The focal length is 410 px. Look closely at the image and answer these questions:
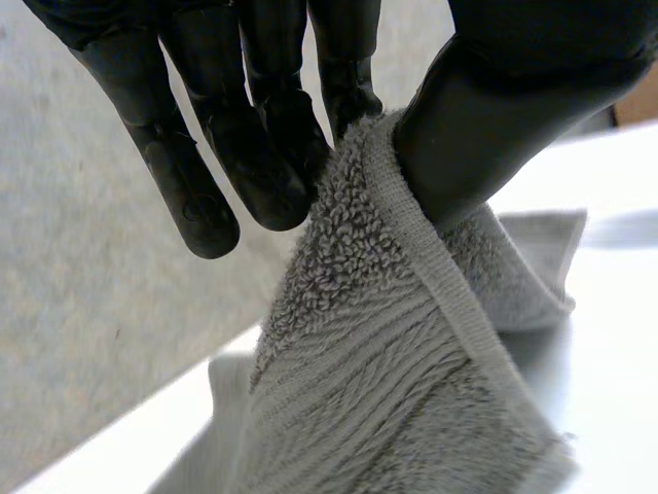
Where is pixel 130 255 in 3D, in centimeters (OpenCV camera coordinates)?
(-27.5, 0.7, 55.2)

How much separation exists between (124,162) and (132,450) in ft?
1.203

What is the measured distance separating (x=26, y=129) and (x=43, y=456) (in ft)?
1.337

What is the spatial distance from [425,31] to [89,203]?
0.718 m

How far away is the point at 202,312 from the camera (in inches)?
23.73

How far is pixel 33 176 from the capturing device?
0.497 metres

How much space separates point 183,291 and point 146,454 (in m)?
0.221

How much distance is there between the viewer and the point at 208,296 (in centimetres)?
60.7

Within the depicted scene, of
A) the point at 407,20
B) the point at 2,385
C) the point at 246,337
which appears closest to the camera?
the point at 2,385

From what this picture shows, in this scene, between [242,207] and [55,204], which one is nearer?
[55,204]

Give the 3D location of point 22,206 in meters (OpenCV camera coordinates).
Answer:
(-0.378, -0.054, 0.491)

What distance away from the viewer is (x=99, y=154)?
534mm

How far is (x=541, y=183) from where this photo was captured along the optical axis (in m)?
0.676

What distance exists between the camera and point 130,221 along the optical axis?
552mm

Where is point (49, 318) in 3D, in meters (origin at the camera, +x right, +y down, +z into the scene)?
(-0.354, 0.086, 0.505)

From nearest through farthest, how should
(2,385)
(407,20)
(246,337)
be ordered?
(2,385) → (246,337) → (407,20)

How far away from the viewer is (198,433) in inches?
17.05

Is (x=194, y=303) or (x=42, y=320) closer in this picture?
(x=42, y=320)

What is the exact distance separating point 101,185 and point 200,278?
183 millimetres

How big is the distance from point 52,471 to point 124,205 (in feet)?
1.123

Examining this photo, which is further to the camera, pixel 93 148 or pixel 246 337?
pixel 246 337

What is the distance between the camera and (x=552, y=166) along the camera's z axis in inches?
28.45

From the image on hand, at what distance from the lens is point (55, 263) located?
508mm
